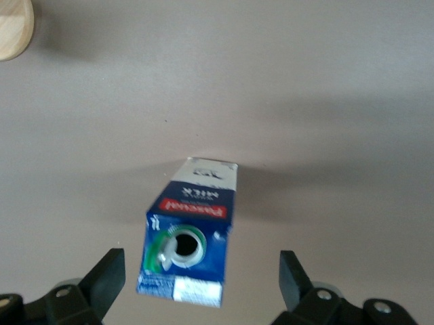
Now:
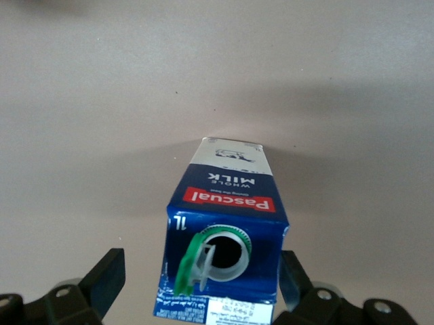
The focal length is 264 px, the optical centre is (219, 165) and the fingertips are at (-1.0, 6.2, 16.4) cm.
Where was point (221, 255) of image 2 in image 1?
[184, 248]
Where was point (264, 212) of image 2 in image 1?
[217, 217]
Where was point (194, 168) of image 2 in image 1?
[173, 184]
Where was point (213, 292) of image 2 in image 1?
[177, 274]
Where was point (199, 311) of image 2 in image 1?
[169, 290]
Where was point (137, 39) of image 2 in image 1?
[134, 79]
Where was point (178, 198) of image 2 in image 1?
[156, 207]
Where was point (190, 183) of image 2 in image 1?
[167, 196]
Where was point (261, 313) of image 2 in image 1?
[213, 291]
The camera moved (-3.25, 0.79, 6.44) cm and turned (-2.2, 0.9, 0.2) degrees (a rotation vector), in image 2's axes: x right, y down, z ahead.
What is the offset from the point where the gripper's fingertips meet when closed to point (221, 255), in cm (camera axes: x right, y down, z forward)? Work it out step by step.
In image 1: (184, 248)
Lens distortion: small
Corrected for the turn = (184, 248) rotated by (2.2, -0.9, -0.2) degrees = (180, 237)
Shift in x = 180 - 221 = -41 px
Pixels from centre = 180 - 219 = -39 px
Depth = (focal length * move right - pixels from centre * move ahead) / shift = (264 * (-3.25) - (-39) * 6.44) / (-41) = (-858 - (-251.16)) / (-41) = -606.84 / (-41) = 14.8 cm
Right of the camera = (x - centre x) * depth / focal length = (221 - 219) * 14.8 / 264 = 0.1 cm
Down from the camera = (y - centre y) * depth / focal length = (255 - 165) * 14.8 / 264 = 5.0 cm
From the fingertips = (right, down, depth) - fingertips = (0.1, 5.0, 14.8) - (-1.0, 6.2, 16.4) = (1.1, -1.2, -1.6) cm
If I closed now, would that point be between the fingertips? maybe
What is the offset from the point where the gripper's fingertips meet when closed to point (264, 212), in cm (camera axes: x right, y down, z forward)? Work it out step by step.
In image 1: (217, 217)
Lens distortion: small
Corrected for the turn = (217, 217) rotated by (2.2, -0.9, -0.2) degrees = (213, 207)
Shift in x = 213 - 264 = -51 px
Pixels from centre = 213 - 219 = -6 px
Depth = (focal length * move right - pixels from centre * move ahead) / shift = (264 * (-3.25) - (-6) * 6.44) / (-51) = (-858 - (-38.64)) / (-51) = -819.36 / (-51) = 16.1 cm
Right of the camera = (x - centre x) * depth / focal length = (264 - 219) * 16.1 / 264 = 2.7 cm
Down from the camera = (y - centre y) * depth / focal length = (212 - 165) * 16.1 / 264 = 2.9 cm
From the fingertips = (right, down, depth) - fingertips = (2.7, 2.9, 16.1) - (-1.0, 6.2, 16.4) = (3.7, -3.3, -0.3) cm
If I closed now, would that point be between the fingertips? no
